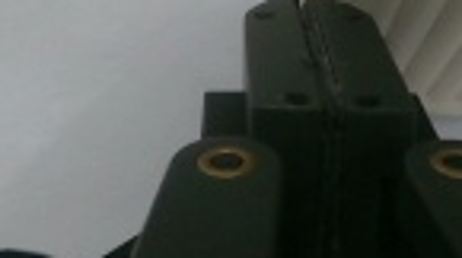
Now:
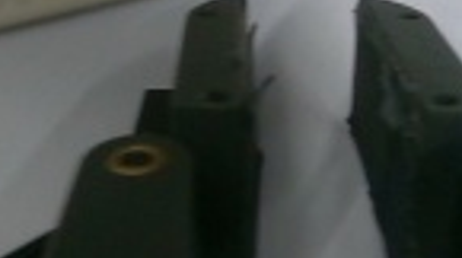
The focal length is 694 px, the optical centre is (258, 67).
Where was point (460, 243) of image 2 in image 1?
on the gripper
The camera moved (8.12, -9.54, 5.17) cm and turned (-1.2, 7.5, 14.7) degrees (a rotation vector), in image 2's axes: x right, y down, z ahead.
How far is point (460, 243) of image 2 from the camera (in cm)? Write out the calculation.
In image 1: it moves with the camera, so can't triangulate
Estimated depth ~ 8.0 cm
